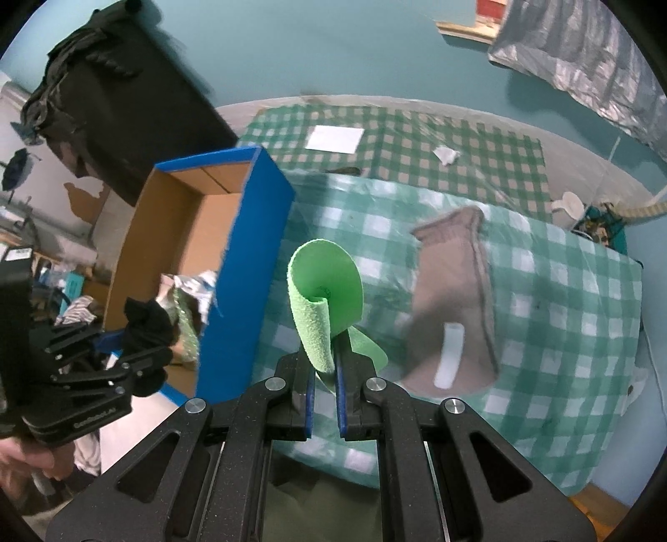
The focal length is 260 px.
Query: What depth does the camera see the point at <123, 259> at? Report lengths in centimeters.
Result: Somewhere near 31.0 centimeters.
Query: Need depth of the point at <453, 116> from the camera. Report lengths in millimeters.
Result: I'd estimate 673 millimeters.
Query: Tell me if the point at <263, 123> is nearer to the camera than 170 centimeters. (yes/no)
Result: Yes.
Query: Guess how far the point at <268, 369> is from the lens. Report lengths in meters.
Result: 0.308 meters.
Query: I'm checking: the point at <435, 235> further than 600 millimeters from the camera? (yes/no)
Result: No.
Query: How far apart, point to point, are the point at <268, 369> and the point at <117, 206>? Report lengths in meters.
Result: 2.515 meters or so.
